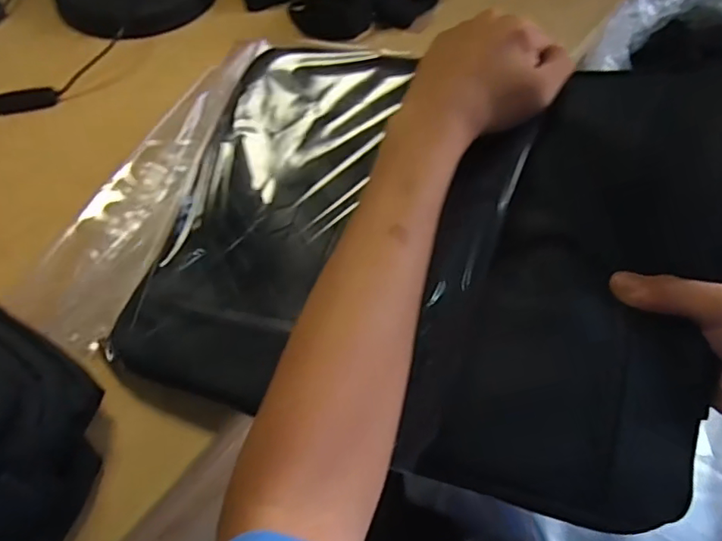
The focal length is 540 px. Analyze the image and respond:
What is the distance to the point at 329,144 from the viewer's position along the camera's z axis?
39.0cm

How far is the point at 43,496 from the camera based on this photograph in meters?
0.312

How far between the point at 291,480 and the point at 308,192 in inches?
8.22

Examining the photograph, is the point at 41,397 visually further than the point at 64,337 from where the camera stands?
No

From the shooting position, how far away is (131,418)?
35.9 centimetres

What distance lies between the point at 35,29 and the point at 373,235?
1.673ft

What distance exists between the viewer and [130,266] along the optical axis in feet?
1.391

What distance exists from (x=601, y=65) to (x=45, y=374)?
0.531 metres

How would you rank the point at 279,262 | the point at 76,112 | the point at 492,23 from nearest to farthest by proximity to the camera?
1. the point at 492,23
2. the point at 279,262
3. the point at 76,112

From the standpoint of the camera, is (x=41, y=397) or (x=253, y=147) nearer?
(x=41, y=397)

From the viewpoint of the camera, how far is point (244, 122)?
415 millimetres

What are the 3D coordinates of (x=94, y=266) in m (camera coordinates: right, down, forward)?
(-0.196, -0.004, 0.418)

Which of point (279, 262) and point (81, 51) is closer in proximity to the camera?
point (279, 262)

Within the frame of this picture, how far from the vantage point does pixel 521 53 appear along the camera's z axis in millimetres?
317

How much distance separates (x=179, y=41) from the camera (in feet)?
1.829

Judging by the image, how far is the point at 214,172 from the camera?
0.402m

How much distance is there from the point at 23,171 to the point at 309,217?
0.265m

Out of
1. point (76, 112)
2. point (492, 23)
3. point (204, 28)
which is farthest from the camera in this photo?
point (204, 28)

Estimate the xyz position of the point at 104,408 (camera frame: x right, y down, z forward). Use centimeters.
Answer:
(-16.1, 8.7, 35.8)

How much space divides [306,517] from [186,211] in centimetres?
23.8

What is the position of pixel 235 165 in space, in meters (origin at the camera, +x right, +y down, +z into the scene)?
(-0.090, -0.077, 0.399)

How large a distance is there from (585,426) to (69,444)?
289 millimetres

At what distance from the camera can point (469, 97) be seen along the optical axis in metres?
0.310
